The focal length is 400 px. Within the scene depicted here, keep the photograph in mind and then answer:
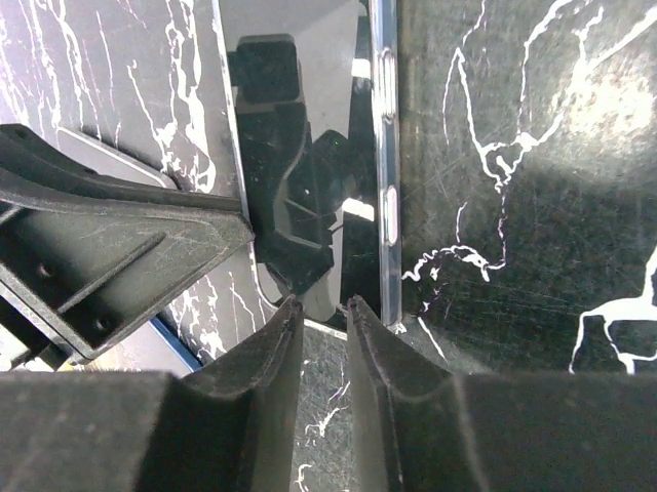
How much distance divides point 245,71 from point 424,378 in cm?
13.2

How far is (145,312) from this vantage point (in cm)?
16.6

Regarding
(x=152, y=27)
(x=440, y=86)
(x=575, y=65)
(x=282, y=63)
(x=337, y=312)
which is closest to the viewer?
(x=575, y=65)

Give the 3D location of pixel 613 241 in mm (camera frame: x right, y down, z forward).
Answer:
(73, -2, 102)

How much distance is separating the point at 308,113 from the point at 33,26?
0.284 metres

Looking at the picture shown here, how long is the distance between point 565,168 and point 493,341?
5.9cm

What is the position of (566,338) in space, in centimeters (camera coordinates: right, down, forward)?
(7.0, 2.6, 11.7)

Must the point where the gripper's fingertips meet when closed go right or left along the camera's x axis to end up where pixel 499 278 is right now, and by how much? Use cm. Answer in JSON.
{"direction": "right", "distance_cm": 5.4}

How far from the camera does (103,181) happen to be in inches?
7.05

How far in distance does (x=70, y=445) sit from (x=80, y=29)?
0.979 feet

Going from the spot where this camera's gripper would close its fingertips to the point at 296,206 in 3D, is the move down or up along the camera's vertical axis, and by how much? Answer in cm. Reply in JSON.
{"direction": "up", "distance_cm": 3.7}

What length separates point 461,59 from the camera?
0.113 meters

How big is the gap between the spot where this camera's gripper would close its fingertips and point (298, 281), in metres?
0.027

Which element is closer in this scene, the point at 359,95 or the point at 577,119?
the point at 577,119

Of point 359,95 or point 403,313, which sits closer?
point 359,95

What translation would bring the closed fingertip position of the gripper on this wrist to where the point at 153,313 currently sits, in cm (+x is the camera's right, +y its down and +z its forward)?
(-7.2, 0.7, 1.9)

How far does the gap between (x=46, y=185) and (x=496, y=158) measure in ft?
0.569

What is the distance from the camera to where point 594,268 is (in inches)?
4.21

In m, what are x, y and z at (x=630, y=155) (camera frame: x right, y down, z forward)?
(0.072, -0.023, 0.095)

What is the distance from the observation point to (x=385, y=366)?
0.269ft

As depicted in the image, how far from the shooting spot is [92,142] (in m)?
0.267

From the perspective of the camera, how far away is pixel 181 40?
7.42 inches

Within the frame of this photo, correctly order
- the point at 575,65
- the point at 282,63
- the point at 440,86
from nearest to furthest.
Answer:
the point at 575,65 → the point at 440,86 → the point at 282,63

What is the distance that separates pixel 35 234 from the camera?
15.1 centimetres

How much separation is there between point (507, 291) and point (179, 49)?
181 mm

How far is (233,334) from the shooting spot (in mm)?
239

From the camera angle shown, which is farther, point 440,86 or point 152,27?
point 152,27
